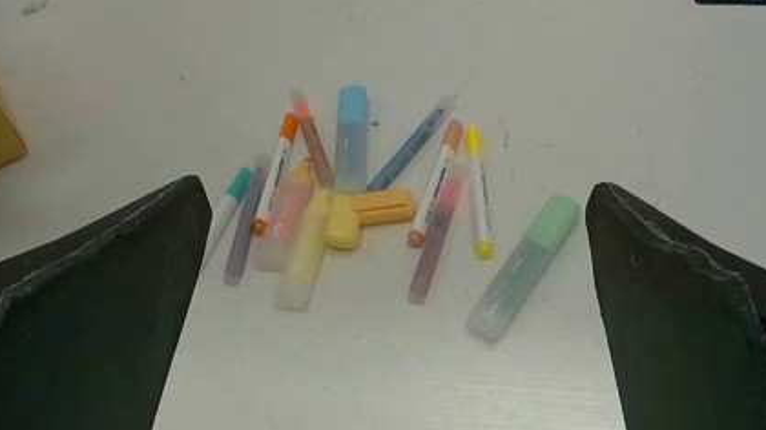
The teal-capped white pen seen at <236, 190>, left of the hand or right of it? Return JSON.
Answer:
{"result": "left"}
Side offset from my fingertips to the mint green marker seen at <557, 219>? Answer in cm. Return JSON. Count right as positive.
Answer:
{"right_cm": 9.6}
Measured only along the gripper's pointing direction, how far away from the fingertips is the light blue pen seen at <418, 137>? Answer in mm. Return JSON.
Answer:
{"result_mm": 272}
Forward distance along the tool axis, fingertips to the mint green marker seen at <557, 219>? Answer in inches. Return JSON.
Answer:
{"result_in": 7.0}
